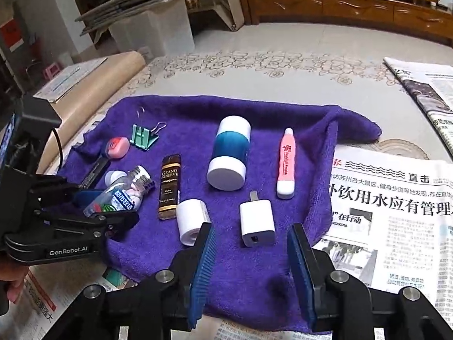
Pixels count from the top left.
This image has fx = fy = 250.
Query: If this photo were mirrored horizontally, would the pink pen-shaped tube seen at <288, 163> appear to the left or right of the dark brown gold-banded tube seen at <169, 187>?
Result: Left
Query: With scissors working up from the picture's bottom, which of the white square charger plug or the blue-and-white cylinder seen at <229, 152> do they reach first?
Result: The white square charger plug
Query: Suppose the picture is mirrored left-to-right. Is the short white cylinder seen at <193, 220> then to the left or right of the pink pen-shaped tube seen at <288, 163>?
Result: Right
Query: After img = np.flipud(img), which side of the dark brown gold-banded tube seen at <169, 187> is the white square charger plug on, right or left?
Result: Right
